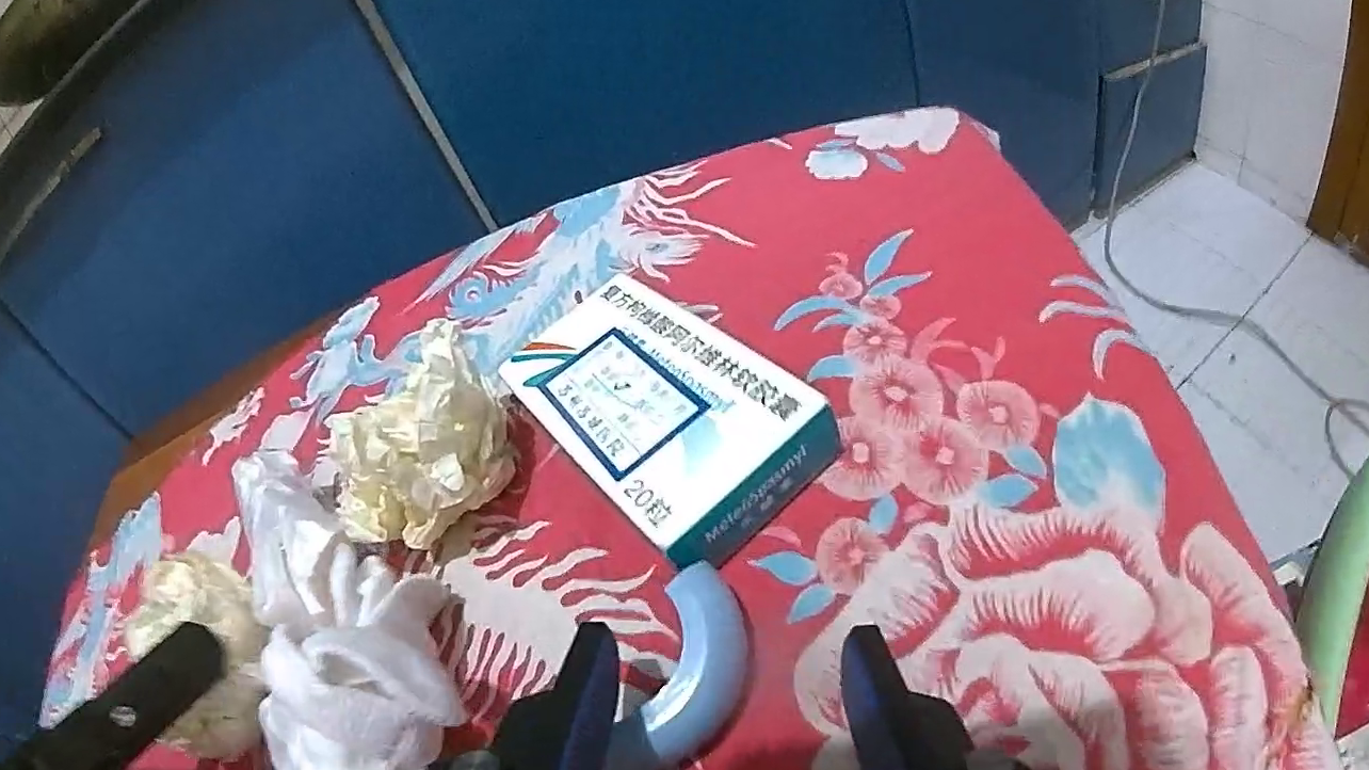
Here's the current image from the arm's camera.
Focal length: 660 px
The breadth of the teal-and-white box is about 49 millimetres.
